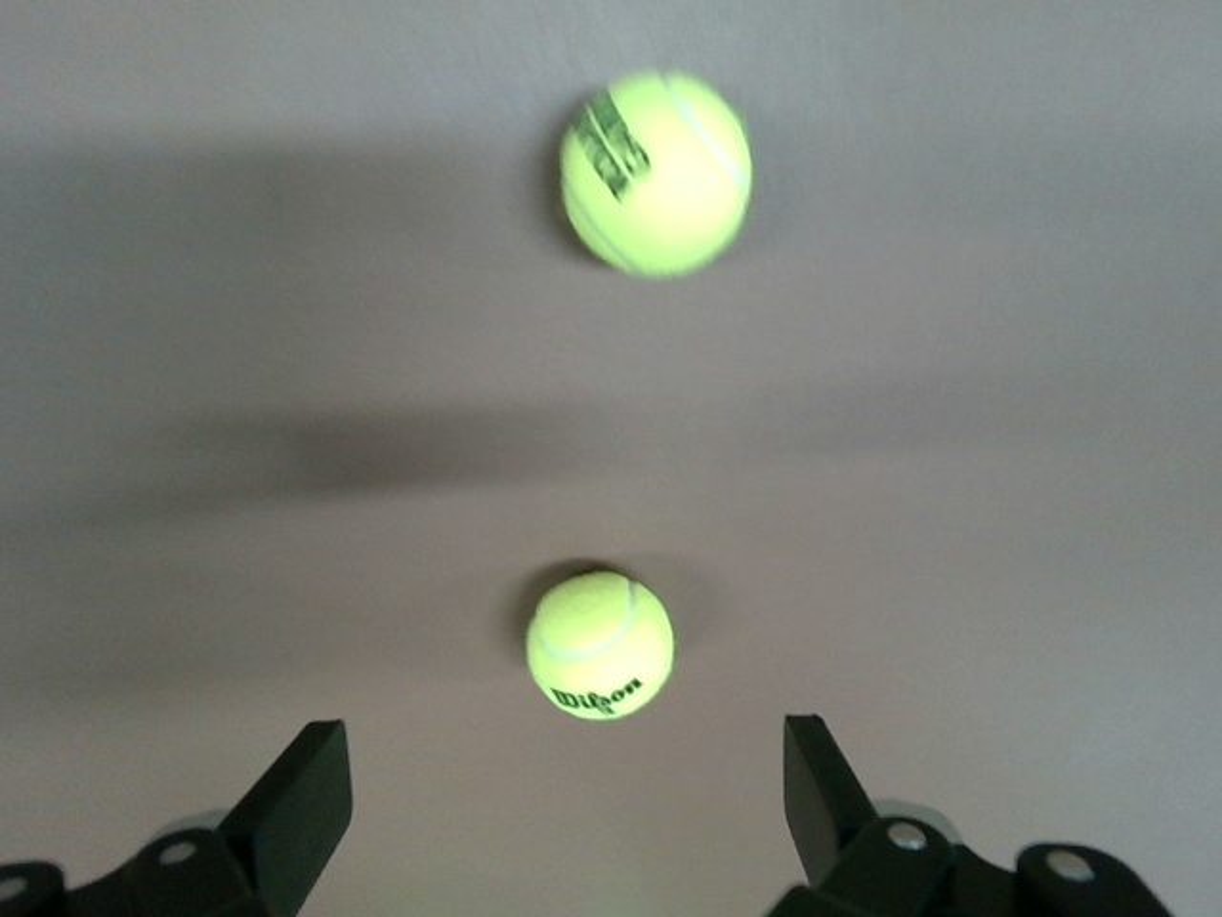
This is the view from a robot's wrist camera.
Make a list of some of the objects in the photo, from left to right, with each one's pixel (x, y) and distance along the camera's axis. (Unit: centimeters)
yellow tennis ball: [600, 644]; 32.7 cm
yellow tennis ball: [657, 169]; 24.3 cm

